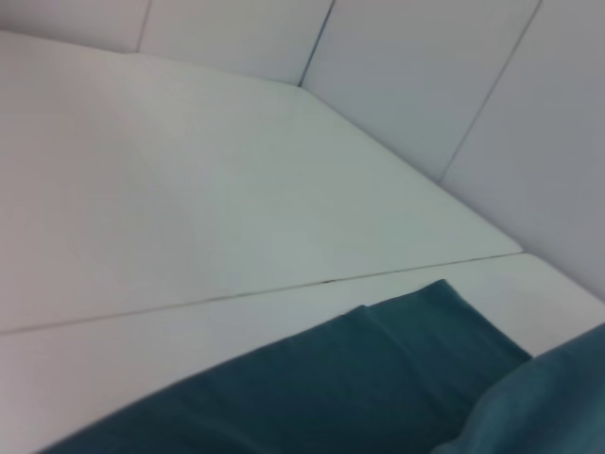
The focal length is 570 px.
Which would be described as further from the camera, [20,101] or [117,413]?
[20,101]

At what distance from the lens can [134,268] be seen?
465 mm

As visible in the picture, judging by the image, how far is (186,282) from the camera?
1.568 feet

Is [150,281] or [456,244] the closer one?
[150,281]

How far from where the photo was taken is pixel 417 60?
1.052 m

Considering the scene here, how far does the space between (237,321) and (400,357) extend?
5.83 inches

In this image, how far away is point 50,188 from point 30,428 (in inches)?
10.33

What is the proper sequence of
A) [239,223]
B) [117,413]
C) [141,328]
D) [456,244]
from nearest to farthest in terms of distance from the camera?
[117,413] → [141,328] → [239,223] → [456,244]

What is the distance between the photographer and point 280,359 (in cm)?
43.6

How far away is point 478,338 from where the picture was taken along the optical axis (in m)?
0.583

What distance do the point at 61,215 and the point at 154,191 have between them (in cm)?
11.7

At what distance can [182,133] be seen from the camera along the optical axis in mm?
755

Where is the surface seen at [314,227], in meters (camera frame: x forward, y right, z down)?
(0.671, 0.021, -0.004)

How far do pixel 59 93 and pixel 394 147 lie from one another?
0.613 m

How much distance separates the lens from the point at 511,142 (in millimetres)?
938

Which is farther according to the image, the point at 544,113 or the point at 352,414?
the point at 544,113

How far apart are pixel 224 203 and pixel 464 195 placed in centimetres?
52.5

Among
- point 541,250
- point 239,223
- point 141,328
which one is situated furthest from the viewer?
point 541,250

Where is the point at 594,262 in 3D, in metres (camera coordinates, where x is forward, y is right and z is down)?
(0.859, 0.439, 0.047)

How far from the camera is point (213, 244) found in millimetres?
547

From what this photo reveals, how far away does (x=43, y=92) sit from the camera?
688 mm

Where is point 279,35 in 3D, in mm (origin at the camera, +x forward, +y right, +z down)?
(1135, -34, -384)

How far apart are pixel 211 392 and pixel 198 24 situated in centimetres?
79.2
